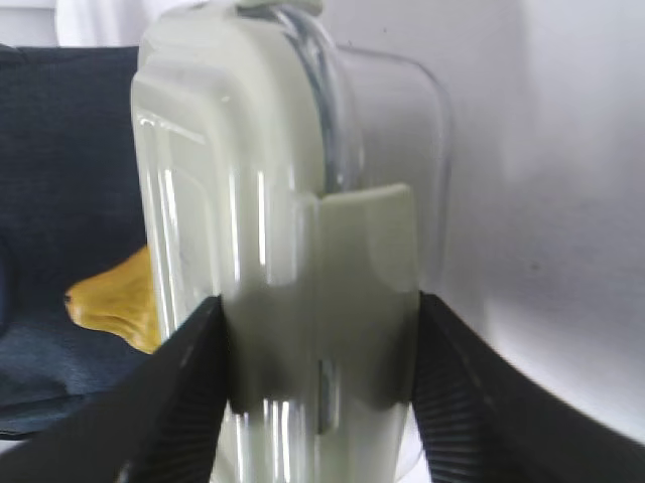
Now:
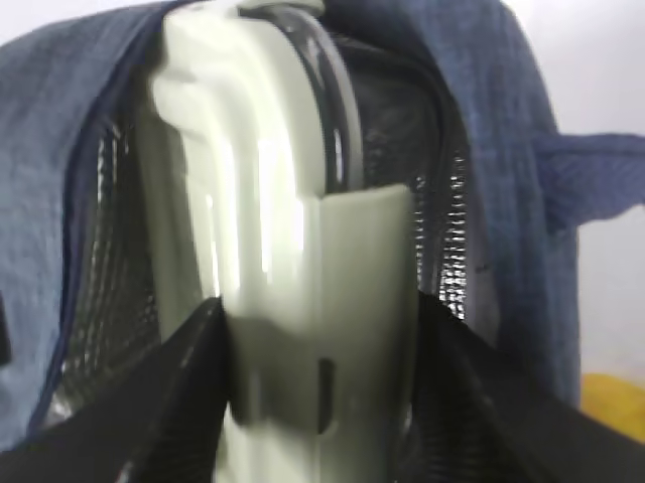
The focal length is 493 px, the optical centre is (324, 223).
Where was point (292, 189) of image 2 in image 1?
moved
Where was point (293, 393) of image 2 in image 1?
moved
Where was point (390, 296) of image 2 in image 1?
moved
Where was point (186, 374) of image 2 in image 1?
on the gripper
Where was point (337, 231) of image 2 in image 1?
moved
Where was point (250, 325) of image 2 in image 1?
moved
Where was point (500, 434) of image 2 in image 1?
on the gripper
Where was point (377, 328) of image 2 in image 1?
moved
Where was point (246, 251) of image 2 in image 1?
moved
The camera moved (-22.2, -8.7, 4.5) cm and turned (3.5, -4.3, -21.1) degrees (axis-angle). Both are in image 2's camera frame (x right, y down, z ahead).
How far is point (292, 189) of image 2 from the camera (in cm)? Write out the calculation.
Match in image 1: it moved, so can't triangulate
Depth by eye ≈ 7.9 cm
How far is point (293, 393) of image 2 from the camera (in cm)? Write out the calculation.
Match in image 1: it moved, so can't triangulate
Depth by eye ≈ 8.8 cm
